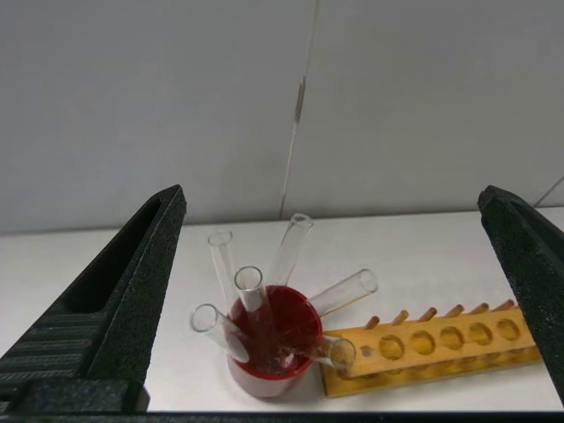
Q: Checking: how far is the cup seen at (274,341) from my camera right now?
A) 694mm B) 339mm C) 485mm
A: B)
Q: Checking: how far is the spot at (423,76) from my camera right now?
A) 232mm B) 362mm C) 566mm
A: B)
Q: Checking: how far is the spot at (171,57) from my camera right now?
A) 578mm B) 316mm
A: B)
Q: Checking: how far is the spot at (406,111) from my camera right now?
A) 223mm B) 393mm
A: B)
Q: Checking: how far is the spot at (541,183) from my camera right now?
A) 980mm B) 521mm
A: B)
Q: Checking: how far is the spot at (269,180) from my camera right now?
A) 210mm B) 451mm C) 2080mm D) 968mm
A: B)
